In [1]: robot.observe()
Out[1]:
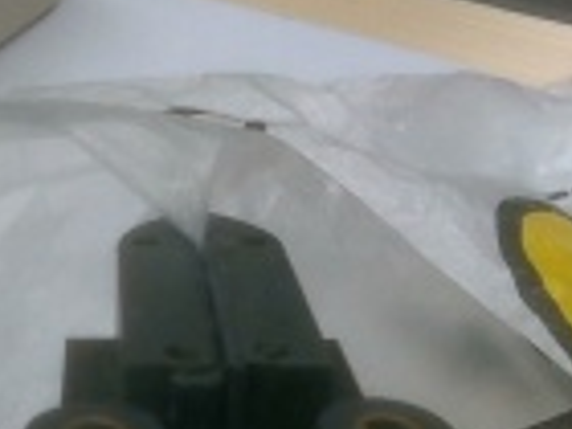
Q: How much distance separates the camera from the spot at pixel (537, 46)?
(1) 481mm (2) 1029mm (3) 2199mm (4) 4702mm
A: 1
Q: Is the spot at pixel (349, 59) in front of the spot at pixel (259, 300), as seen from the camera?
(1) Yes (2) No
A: 2
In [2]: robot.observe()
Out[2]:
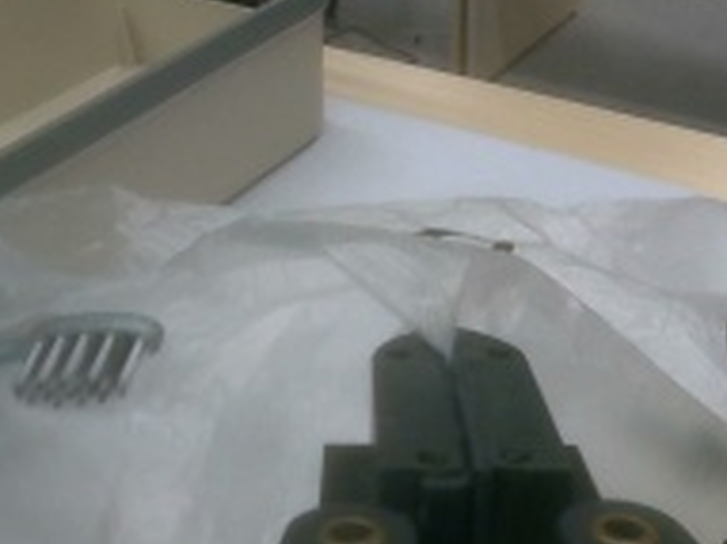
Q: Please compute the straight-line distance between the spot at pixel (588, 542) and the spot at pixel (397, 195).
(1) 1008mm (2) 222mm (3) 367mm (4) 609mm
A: 3
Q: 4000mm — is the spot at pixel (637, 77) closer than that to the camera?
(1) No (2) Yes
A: 2
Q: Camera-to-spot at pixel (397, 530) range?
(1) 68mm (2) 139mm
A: 1
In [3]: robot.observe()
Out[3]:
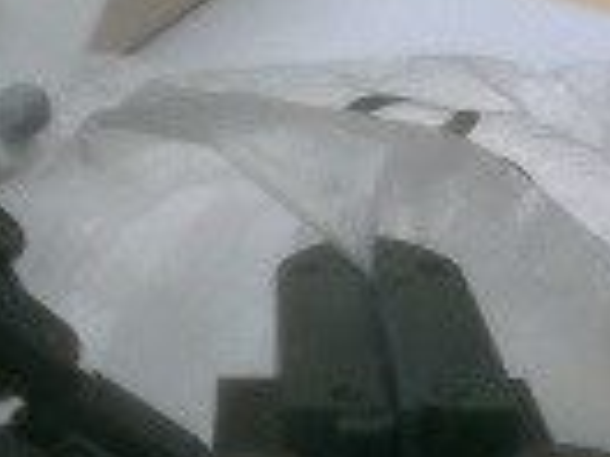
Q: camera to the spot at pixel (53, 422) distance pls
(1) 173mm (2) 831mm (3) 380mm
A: 1
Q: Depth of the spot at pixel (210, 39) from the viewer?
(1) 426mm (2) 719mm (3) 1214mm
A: 1
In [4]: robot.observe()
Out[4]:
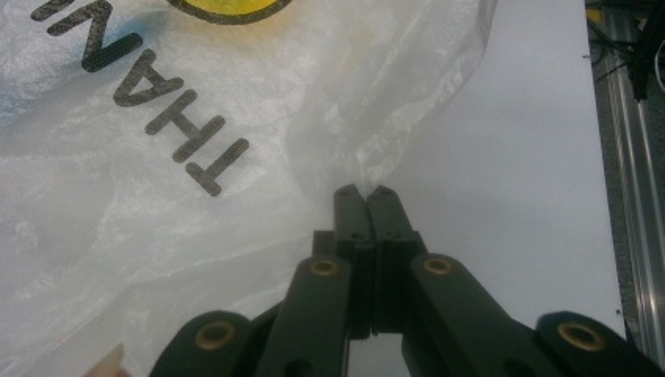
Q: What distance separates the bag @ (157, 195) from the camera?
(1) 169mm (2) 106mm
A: 1
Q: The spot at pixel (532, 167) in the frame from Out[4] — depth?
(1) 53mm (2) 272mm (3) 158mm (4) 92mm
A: 3
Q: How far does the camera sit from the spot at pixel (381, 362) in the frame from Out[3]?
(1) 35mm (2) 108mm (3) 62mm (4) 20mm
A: 2
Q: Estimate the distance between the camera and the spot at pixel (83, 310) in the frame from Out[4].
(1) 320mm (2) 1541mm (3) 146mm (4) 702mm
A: 3
